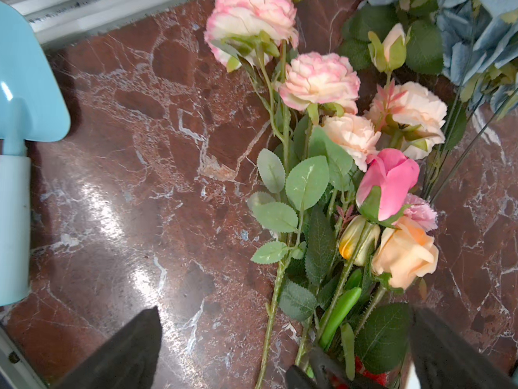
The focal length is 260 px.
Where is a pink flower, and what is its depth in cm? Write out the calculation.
Location: (320, 77)
Edges: (286, 80), (359, 84)
Size in pixels = sqrt((359 - 286)**2 + (84 - 80)**2) = 73 px
True size ~ 6.1 cm
Depth = focal length * true size / size in pixels = 260 * 6.1 / 73 = 21.7 cm
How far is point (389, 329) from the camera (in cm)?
25.1
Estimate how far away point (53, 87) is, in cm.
19.5
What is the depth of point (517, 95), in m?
0.260
